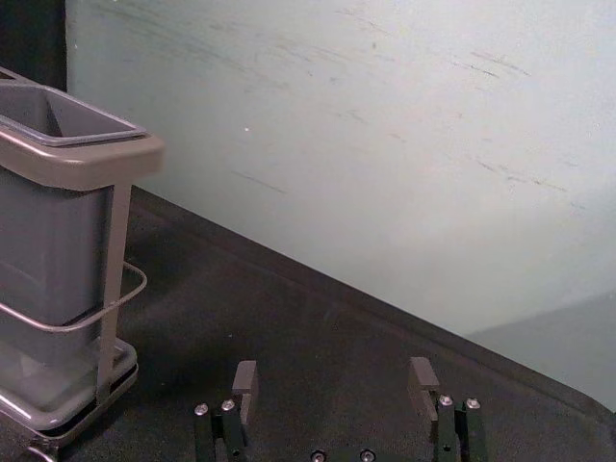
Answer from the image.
Estimate how far from the lens the surface at (333, 385) is. Give it in inches. A rough figure will do. Spell it out.
twelve inches

Where along the depth axis is the surface at (146, 415), counting from the camera? Give it in inches. A rough figure will do. Spell it out.
nine inches

Work out which of the surface at (269, 291) and the surface at (224, 33) is closer to the camera.
the surface at (269, 291)

The surface at (121, 387) vs the surface at (278, 91): is the first one farther from the camera?
no

How far away does the surface at (429, 298) sit from the point where this was shot? Give it in inches. A rough figure will do. Spell it out.
twenty-nine inches

What's the 3D distance the surface at (429, 298) to the surface at (278, 91)? Give it in inches. A rough figure will do. Spell it out.
nineteen inches

